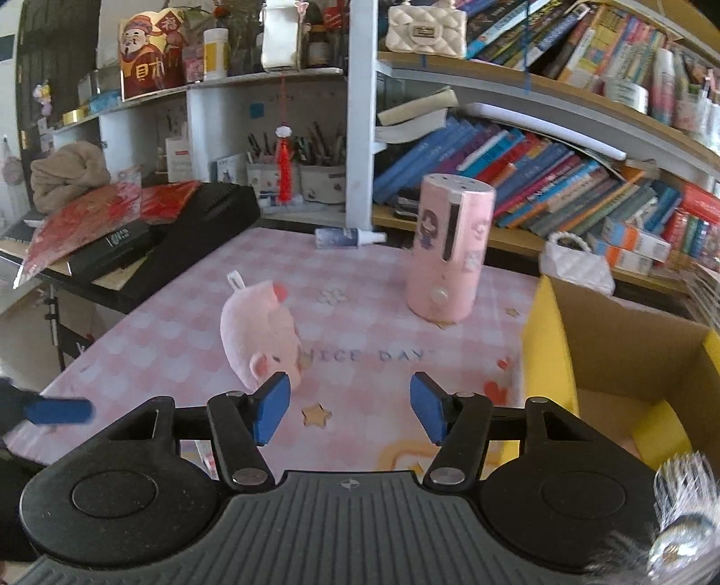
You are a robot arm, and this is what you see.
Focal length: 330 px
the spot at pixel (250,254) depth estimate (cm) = 53.5
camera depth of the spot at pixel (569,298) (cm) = 25.6
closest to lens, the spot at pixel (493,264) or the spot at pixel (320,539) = spot at pixel (320,539)
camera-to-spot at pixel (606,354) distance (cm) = 26.2
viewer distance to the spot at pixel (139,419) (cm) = 7.2
